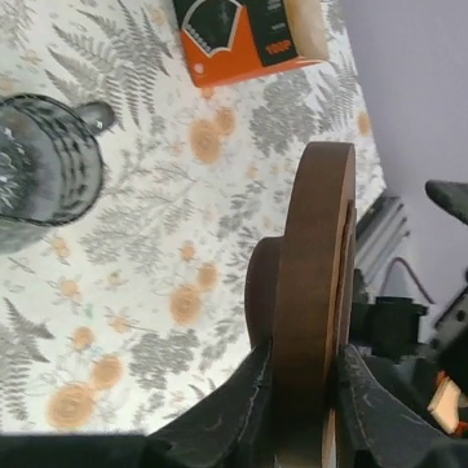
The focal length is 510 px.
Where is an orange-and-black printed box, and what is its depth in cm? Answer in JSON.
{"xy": [250, 23], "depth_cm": 45.1}
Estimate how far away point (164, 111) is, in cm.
48.5
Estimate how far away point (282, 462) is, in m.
0.127
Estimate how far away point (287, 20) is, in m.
0.437
